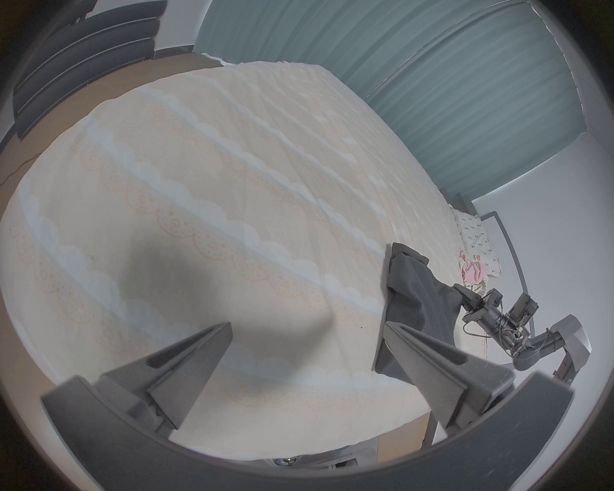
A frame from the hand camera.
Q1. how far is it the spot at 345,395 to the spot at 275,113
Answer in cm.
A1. 34.0

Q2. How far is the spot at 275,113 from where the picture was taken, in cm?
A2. 19.8

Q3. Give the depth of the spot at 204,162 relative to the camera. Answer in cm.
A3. 11.4

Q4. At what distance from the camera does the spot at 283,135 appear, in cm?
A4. 18.8

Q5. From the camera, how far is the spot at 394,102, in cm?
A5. 98.7

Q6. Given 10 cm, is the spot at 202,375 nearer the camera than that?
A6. yes

